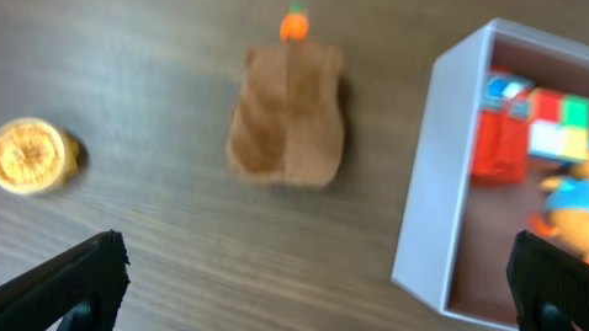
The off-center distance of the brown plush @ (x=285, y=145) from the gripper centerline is 2.1 centimetres left.
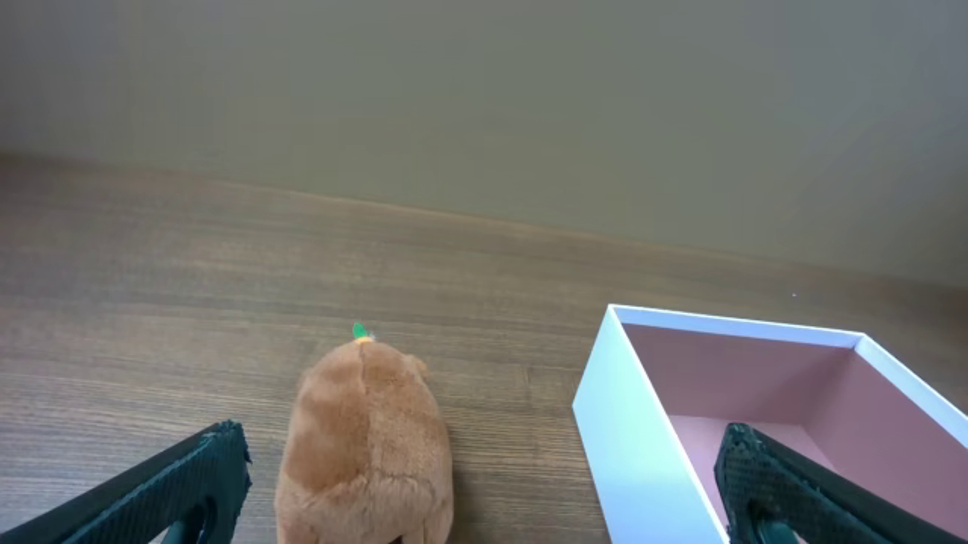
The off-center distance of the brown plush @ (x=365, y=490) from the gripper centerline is 5.0 centimetres left.
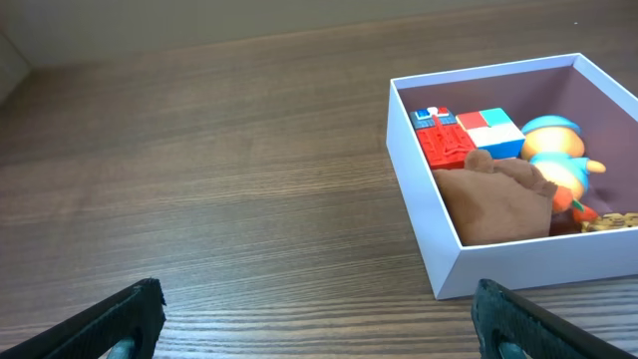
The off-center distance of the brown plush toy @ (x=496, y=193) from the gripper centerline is 13.3 centimetres right.
